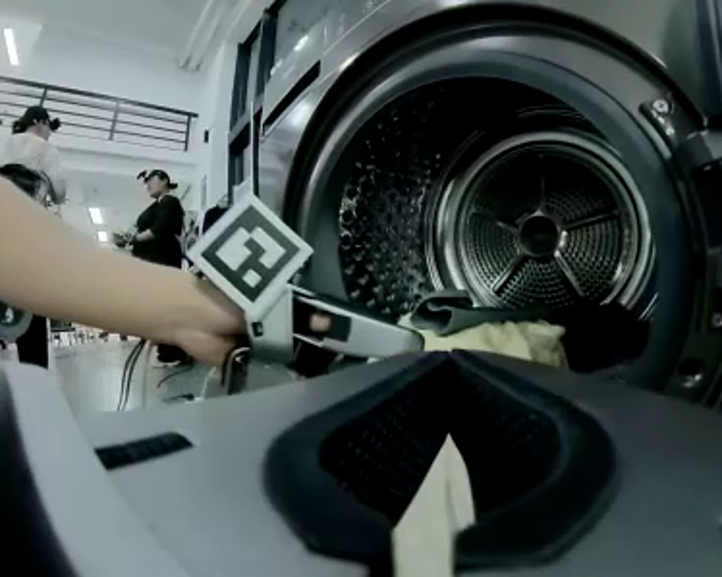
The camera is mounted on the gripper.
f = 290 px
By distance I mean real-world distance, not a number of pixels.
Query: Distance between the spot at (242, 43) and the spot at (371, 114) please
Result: about 543.6 cm
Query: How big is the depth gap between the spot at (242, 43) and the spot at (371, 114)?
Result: about 345.7 cm
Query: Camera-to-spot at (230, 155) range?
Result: about 396.5 cm
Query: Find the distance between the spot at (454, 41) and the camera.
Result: about 18.4 cm
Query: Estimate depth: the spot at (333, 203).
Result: about 37.2 cm
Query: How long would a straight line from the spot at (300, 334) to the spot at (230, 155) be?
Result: about 457.5 cm
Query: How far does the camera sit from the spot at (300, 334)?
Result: about 24.3 cm
